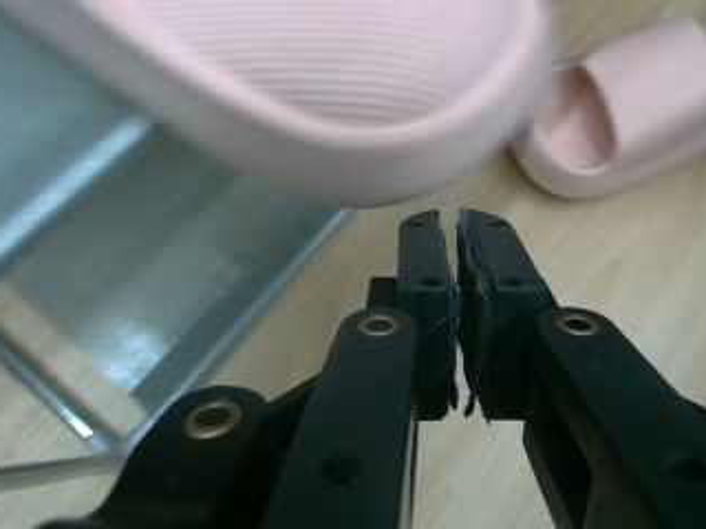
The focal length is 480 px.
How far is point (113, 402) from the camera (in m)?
0.286
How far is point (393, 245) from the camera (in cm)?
33.0
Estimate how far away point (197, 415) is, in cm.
6.2
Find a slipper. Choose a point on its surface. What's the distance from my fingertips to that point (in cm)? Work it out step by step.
Where the fingertips would meet: at (440, 244), depth ≈ 10.8 cm
Slipper: at (682, 91), depth ≈ 30.0 cm
Forward = object depth − fingertip depth = 30.0 − 10.8 = 19.2 cm
Right of the fingertips ≈ 16.2 cm
Down from the fingertips ≈ -10.5 cm
Distance = √(forward² + right² + down²) = √(19.2² + 16.2² + (-10.5)²) = 27.2 cm
